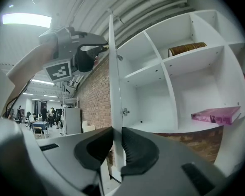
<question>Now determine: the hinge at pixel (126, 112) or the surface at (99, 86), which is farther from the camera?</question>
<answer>It's the surface at (99, 86).</answer>
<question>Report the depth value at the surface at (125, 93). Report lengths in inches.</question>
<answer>Maybe 17.4 inches.</answer>
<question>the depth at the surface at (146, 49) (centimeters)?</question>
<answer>It's about 48.3 centimeters away.</answer>
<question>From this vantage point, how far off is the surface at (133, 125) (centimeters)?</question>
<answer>39.6 centimeters from the camera.</answer>
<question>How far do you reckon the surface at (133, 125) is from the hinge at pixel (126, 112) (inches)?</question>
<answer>Around 3.8 inches.</answer>
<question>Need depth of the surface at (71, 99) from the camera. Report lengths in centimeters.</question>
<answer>Approximately 236.6 centimeters.</answer>
